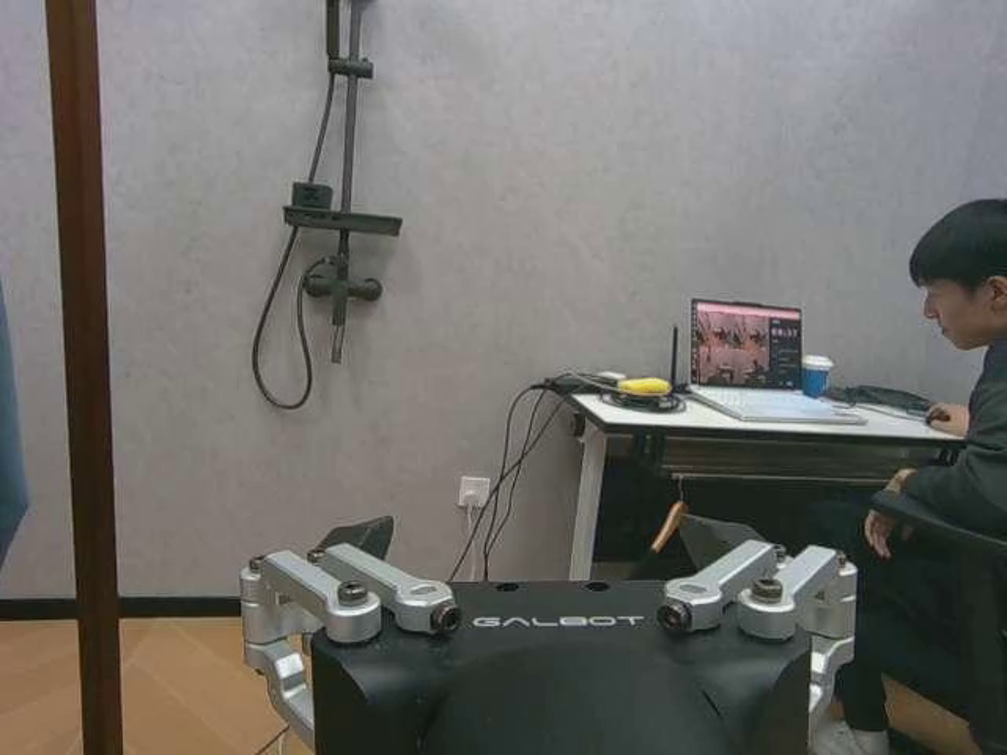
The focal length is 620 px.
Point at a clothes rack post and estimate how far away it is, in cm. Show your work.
Location: (84, 379)
Opposite edges: (67, 378), (109, 376)
Size in pixels = √((109 − 67)² + (378 − 376)²) = 42 px
Actual size ≈ 5.3 cm
Depth = focal length × actual size / size in pixels = 620 × 5.3 / 42 = 78.2 cm
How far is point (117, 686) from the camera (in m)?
0.926
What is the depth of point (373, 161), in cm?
158.5
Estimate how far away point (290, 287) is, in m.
1.602
